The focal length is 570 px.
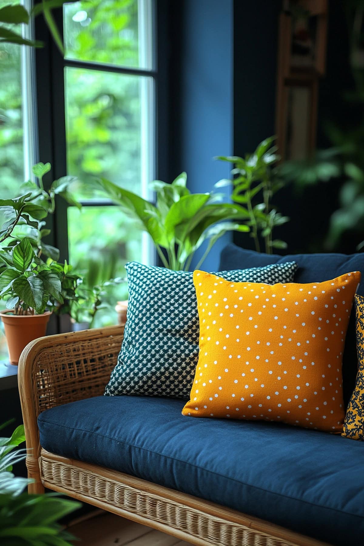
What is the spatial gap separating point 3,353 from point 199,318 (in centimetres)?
85

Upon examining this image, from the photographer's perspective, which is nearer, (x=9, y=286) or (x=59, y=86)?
(x=9, y=286)

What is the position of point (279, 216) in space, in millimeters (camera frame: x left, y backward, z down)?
(-435, -2523, -250)

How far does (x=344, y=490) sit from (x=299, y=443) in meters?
0.20

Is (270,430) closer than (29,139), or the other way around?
(270,430)

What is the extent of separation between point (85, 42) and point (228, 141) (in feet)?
2.26

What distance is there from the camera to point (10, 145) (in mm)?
2047

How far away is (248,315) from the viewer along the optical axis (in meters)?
1.49

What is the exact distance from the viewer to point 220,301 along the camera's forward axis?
1549 mm

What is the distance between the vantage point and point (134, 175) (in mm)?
2494

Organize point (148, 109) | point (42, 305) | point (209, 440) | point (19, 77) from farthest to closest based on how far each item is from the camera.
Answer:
point (148, 109) > point (19, 77) > point (42, 305) > point (209, 440)

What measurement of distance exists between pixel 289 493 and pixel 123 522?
1.07 metres

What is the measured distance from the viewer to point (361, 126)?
283cm

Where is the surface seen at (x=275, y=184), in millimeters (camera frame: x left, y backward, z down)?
(-388, -2354, -367)

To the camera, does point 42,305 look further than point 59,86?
No

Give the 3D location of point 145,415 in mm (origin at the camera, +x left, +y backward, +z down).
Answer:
(95, -1479, 370)

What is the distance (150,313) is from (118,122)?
3.43ft

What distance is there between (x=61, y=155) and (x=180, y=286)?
816 millimetres

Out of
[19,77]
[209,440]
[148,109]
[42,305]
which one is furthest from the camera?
[148,109]

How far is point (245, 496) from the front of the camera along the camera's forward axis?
1186 mm

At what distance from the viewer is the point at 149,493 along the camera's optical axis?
1.39 meters

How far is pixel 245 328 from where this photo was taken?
4.84 ft

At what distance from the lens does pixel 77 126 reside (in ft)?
7.32
